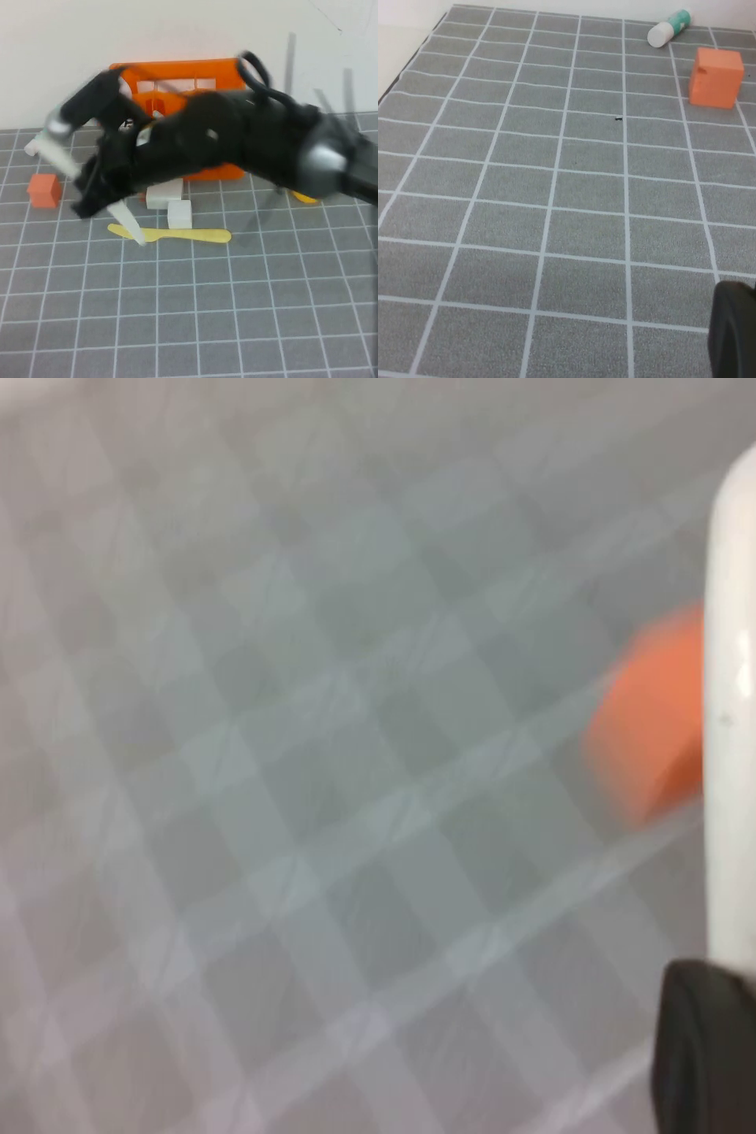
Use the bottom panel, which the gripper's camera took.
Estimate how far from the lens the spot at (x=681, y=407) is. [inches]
15.3
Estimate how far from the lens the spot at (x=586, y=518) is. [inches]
14.4
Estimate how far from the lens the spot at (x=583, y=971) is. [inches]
11.3
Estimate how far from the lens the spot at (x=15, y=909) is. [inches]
12.0
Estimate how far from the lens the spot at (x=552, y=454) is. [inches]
15.0
